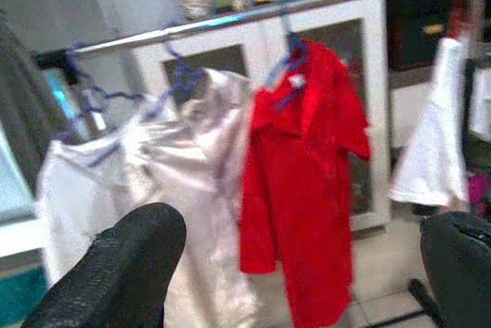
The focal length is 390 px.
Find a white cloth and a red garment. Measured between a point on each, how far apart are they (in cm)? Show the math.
White cloth: at (430, 177), depth ≈ 68.2 cm
Red garment: at (297, 173), depth ≈ 66.4 cm
Gap across the image ≈ 23.8 cm
Depth gap = 68.2 - 66.4 = 1.8 cm
Total distance = sqrt(gap across the image^2 + depth gap^2) = sqrt(23.8^2 + 1.8^2) = 23.9 cm
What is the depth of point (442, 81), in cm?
64.5
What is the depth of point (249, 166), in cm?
61.3
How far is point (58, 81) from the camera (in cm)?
62.1
